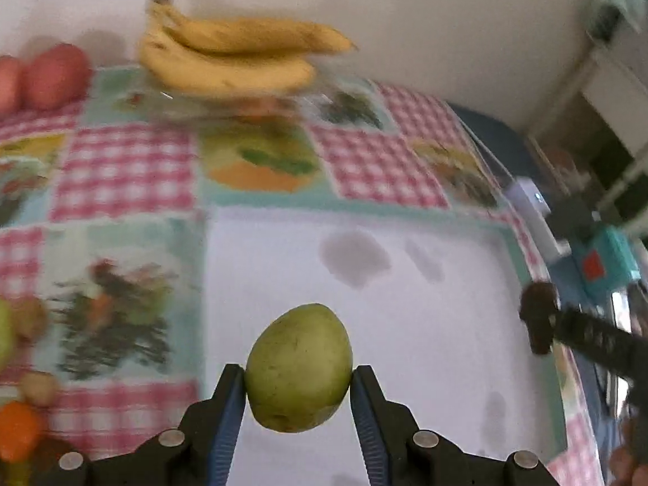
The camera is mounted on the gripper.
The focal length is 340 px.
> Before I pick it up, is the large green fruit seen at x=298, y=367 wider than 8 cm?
No
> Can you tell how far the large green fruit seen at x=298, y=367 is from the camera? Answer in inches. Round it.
4
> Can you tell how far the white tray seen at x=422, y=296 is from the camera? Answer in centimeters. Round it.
27
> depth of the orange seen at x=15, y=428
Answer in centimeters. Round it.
13
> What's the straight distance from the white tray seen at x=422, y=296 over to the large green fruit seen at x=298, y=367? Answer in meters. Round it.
0.20
